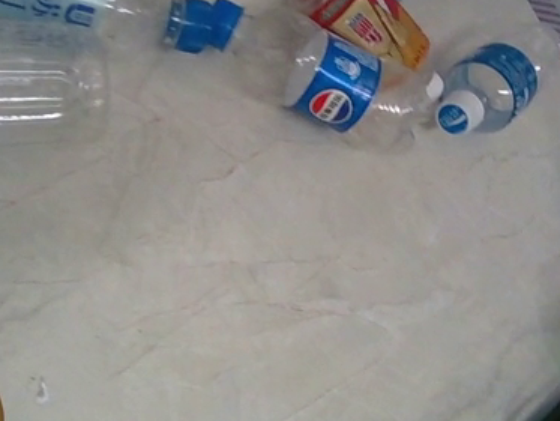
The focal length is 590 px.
Measured from the fingertips, the bottle at pixel x=493, y=86 is 40.0 centimeters away.
The white cap at pixel x=458, y=116 is located 37.8 centimeters from the end effector's fingertips.
